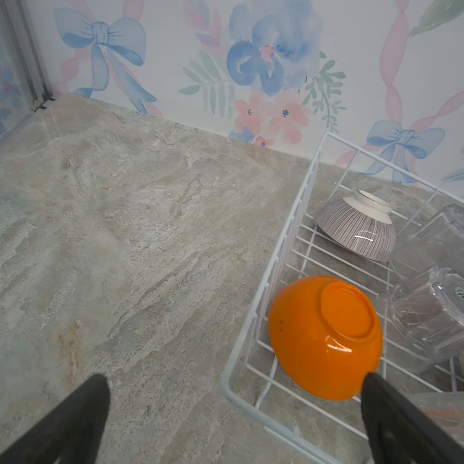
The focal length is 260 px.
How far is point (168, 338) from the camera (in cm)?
26.3
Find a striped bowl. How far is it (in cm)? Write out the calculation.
Pixel: (353, 219)
Opposite edges: (347, 248), (375, 196)
Size in the image = sqrt((375 - 347)**2 + (248 - 196)**2) = 59 px
Physical size ~ 7.5 cm
Distance from the camera = focal length * physical size / size in the image = 260 * 7.5 / 59 = 33.1 cm
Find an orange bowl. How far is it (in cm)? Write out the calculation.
Pixel: (324, 324)
Opposite edges: (292, 378), (357, 288)
Size in the image = sqrt((357 - 292)**2 + (378 - 288)**2) = 111 px
Physical size ~ 10.1 cm
Distance from the camera = focal length * physical size / size in the image = 260 * 10.1 / 111 = 23.7 cm
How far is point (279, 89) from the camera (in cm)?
46.1
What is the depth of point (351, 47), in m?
0.410
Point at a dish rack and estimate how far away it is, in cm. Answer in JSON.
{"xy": [307, 253], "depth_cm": 37.0}
